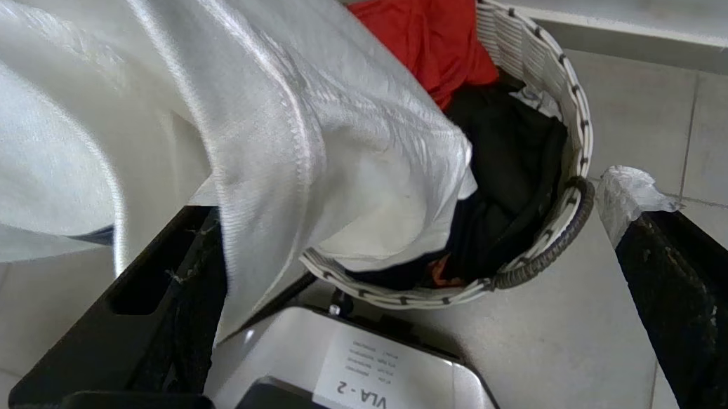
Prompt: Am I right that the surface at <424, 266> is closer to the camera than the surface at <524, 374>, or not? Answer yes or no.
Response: yes

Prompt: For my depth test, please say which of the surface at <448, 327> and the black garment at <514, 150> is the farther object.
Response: The surface at <448, 327>.

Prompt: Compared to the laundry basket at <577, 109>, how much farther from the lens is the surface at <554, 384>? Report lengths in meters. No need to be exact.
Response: The gap is 0.26 metres.

